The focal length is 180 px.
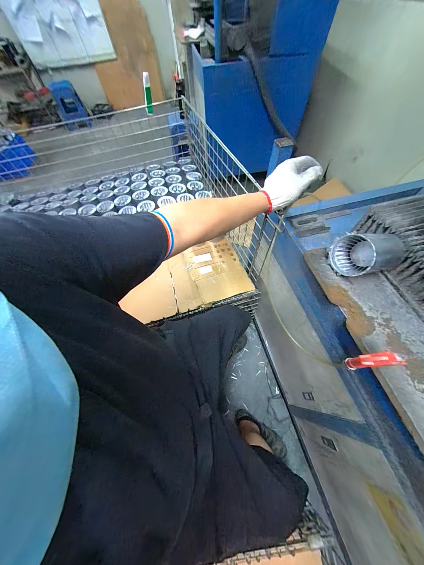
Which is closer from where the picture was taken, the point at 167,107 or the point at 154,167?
the point at 167,107

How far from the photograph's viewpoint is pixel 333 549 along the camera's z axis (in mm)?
442

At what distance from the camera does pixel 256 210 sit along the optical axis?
430mm

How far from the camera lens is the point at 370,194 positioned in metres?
0.71

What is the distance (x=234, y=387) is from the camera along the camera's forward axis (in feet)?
3.39

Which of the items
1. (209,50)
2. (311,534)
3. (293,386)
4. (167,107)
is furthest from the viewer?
(209,50)

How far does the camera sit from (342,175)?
62.05 inches

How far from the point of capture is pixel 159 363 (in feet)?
1.14

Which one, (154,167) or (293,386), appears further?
(154,167)

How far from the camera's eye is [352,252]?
43.3 cm

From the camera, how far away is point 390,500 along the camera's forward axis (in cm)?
39.6

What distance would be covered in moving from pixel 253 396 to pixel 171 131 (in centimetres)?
155.6

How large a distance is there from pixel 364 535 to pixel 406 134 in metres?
2.07

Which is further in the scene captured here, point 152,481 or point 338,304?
point 338,304

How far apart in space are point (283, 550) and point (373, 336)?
1.909 feet

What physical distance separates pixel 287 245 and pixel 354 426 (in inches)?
19.82

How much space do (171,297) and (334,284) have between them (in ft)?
1.90

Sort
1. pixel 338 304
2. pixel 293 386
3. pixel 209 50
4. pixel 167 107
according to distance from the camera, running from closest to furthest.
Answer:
pixel 338 304 < pixel 293 386 < pixel 167 107 < pixel 209 50

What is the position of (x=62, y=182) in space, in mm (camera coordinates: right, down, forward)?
(-854, -569, 1035)

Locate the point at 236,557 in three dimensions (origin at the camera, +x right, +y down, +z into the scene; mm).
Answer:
(60, 679, 448)

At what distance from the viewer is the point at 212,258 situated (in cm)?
86.2

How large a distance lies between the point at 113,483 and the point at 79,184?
133.1cm

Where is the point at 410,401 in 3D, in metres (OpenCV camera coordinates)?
(0.333, 0.200, 0.305)
